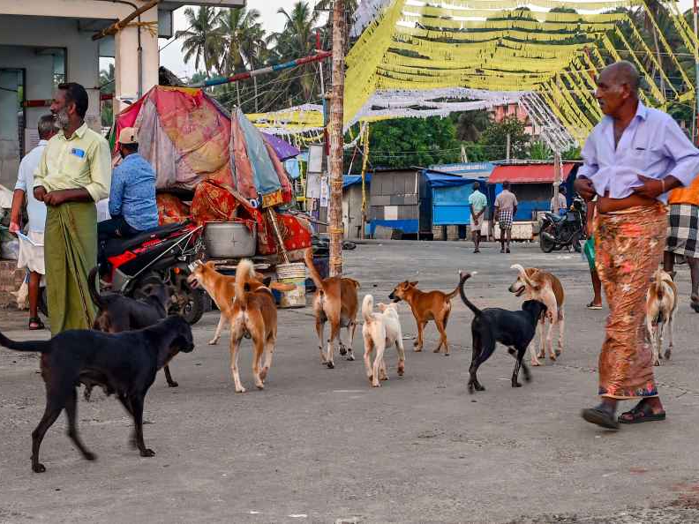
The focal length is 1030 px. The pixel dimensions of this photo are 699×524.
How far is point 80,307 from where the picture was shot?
25.3 ft

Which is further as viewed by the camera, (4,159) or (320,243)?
(4,159)

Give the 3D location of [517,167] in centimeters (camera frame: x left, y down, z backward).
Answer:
(-706, -398, -4327)

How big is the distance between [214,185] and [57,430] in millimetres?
7208

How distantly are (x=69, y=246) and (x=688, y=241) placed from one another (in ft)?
23.5

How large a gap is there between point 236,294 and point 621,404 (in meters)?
2.72

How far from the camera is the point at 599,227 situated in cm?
615

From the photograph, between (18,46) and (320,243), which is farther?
(18,46)

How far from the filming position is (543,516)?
4.26 meters

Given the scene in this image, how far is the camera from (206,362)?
8.91 metres

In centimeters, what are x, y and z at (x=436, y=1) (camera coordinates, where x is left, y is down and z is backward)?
(-169, -508, -2008)

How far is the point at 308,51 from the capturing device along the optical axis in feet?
232

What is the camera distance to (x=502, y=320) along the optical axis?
7.29 meters

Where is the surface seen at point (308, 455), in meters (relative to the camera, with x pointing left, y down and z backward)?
(0.22, 1.02, -5.41)

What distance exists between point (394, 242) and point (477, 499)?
32061 millimetres

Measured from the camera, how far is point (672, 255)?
11.8 meters

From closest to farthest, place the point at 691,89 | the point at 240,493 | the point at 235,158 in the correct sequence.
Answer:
1. the point at 240,493
2. the point at 235,158
3. the point at 691,89

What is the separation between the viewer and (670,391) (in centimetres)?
723

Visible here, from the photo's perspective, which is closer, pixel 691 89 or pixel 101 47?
pixel 101 47

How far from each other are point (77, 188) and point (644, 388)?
4243mm

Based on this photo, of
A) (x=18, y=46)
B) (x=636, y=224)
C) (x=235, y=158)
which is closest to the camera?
(x=636, y=224)

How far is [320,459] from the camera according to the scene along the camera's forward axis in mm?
5332

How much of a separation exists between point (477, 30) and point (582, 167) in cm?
1554
